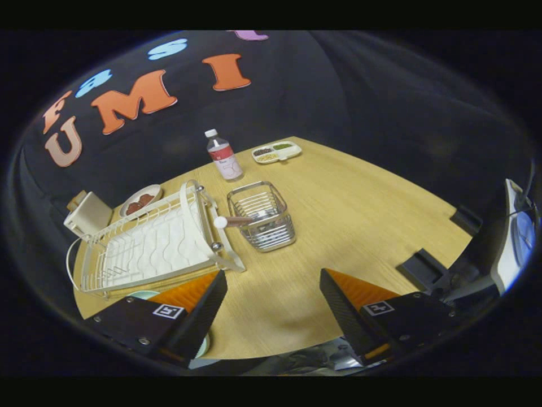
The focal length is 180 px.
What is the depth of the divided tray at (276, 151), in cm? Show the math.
Real size ~ 16.5 cm
Edge pixels: (252, 157), (300, 147)
Size in the image = sqrt((300 - 252)**2 + (157 - 147)**2) = 49 px
Depth = focal length * real size / size in the image = 180 * 16.5 / 49 = 60.6 cm
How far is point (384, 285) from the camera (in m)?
0.188
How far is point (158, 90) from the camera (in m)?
0.460
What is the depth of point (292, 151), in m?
0.558
